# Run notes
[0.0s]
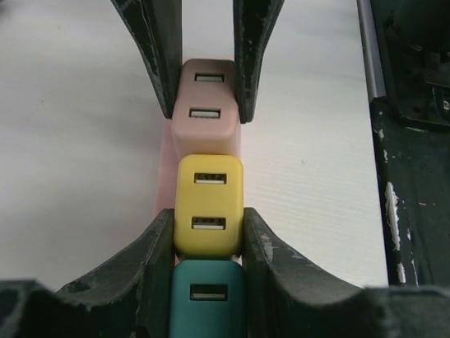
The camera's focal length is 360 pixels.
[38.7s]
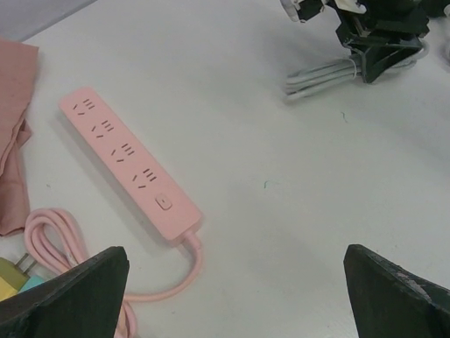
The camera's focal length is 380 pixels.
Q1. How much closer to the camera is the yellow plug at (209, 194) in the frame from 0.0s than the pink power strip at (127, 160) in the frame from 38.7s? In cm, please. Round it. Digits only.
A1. 27

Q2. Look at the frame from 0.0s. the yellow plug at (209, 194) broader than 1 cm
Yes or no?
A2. Yes

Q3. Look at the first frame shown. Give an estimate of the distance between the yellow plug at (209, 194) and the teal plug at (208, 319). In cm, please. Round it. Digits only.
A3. 4

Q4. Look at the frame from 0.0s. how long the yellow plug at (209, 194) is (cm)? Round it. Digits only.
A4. 4

